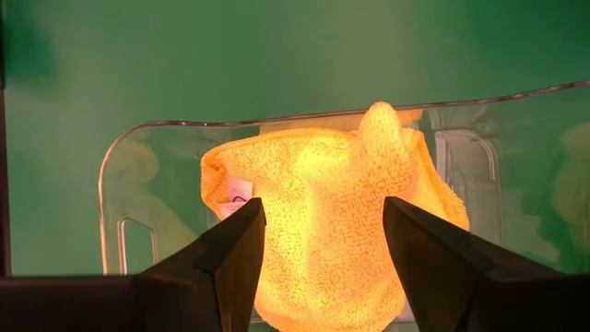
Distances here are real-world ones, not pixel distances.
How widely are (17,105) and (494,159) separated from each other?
0.411m

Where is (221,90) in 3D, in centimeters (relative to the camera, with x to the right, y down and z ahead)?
(-6.2, -6.4, 25.0)

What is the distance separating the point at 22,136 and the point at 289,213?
26.6 cm

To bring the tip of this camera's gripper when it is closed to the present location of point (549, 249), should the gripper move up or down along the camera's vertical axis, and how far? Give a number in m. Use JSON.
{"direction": "down", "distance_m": 0.045}

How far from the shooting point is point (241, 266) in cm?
7.8

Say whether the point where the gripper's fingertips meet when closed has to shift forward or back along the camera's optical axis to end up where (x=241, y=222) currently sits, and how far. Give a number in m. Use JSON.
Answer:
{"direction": "back", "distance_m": 0.026}

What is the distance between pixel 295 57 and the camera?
24.5 centimetres

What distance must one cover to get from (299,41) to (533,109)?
0.190 metres

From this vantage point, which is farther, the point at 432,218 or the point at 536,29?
the point at 536,29

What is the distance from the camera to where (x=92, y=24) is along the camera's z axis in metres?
0.261

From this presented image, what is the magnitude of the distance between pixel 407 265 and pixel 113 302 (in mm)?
76

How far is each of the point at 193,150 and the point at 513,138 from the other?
0.256m

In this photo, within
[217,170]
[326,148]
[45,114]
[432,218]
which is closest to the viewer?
[432,218]

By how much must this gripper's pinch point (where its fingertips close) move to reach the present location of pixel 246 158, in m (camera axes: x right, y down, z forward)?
(-0.039, -0.024, 0.066)

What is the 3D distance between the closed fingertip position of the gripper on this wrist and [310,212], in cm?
5.5

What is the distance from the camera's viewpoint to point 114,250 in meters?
0.258

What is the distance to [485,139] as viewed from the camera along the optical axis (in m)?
0.231

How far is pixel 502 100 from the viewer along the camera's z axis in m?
0.230

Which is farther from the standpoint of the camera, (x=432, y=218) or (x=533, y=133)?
(x=533, y=133)

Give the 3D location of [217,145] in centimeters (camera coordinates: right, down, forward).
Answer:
(-6.5, -1.8, 25.0)

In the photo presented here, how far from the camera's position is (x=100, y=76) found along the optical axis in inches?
10.24

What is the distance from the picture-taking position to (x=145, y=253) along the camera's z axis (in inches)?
10.06

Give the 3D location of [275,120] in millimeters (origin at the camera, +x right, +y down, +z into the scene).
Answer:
(-17, -38, 246)

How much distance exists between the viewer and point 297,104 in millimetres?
244

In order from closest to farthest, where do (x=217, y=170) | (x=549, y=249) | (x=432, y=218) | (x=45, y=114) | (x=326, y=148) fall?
(x=432, y=218)
(x=326, y=148)
(x=217, y=170)
(x=549, y=249)
(x=45, y=114)

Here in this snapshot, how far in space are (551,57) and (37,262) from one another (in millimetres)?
460

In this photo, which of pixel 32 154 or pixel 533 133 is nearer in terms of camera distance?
pixel 533 133
